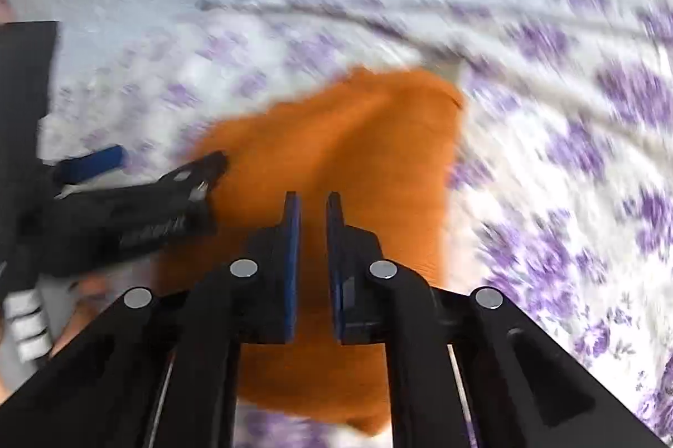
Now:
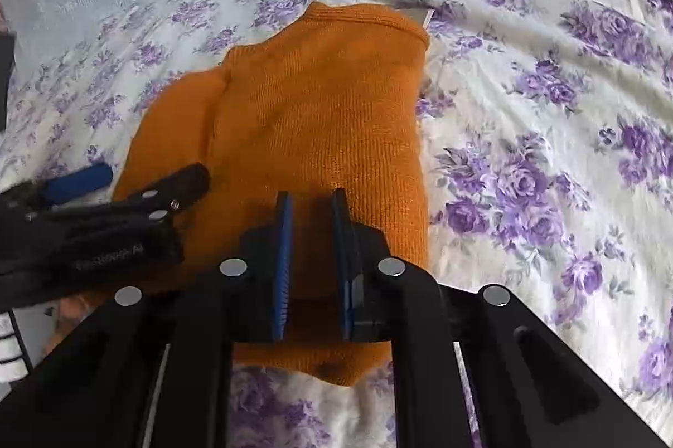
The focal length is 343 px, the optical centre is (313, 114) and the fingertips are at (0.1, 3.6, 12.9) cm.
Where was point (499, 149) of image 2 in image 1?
[531, 224]
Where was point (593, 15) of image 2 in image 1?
[623, 71]
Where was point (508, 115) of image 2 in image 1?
[541, 187]
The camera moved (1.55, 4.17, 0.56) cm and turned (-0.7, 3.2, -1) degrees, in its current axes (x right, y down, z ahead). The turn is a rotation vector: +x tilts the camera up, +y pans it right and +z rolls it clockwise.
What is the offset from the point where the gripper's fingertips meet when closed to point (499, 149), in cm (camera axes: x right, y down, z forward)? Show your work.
In image 1: (531, 224)
Lens distortion: too large to triangulate
Depth ≈ 15.3 cm
Right of the camera ≈ 9.3 cm
Down from the camera ≈ 1.8 cm
From the fingertips = (right, down, depth) - fingertips = (9.3, 1.8, 15.3) - (0.1, 3.6, 12.9) = (9.2, -1.8, 2.4) cm
Would the fingertips close on that exact spot? no
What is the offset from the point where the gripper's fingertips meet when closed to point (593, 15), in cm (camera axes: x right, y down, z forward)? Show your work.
In image 1: (623, 71)
Lens distortion: too large to triangulate
Depth ≈ 17.0 cm
Right of the camera ≈ 19.3 cm
Down from the camera ≈ -6.8 cm
From the fingertips = (right, down, depth) - fingertips = (19.3, -6.8, 17.0) - (0.1, 3.6, 12.9) = (19.2, -10.4, 4.1) cm
Would the fingertips close on that exact spot? no
